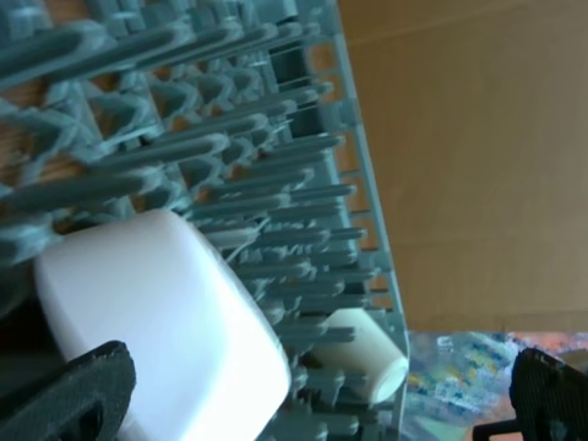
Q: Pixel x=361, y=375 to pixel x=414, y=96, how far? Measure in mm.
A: around 479 mm
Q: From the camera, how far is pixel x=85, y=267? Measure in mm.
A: around 157 mm
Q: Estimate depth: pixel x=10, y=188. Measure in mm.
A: around 189 mm
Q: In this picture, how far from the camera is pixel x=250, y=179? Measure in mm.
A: around 341 mm
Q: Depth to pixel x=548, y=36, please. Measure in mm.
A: around 559 mm
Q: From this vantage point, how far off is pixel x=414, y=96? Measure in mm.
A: around 663 mm
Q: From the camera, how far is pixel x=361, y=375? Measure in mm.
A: around 380 mm
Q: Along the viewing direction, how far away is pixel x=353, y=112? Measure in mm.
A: around 432 mm
